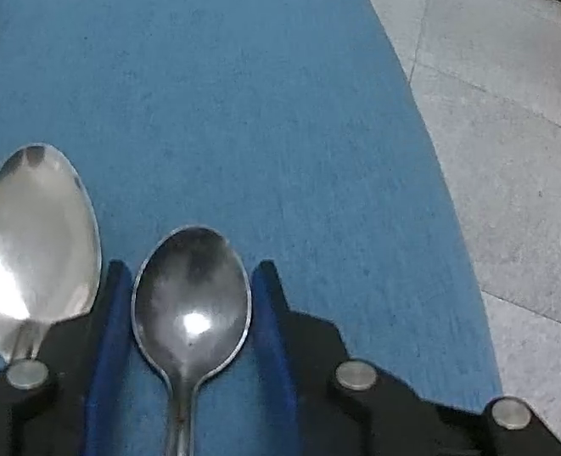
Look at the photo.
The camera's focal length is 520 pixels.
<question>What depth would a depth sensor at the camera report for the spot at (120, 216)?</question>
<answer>It's 5.4 inches away.</answer>
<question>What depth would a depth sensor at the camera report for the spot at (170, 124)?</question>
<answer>It's 6.2 inches away.</answer>
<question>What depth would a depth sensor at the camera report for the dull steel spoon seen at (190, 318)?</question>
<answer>It's 4.7 inches away.</answer>
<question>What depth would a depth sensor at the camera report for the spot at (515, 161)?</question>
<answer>It's 38.1 inches away.</answer>
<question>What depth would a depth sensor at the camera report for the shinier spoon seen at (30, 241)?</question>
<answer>It's 4.5 inches away.</answer>
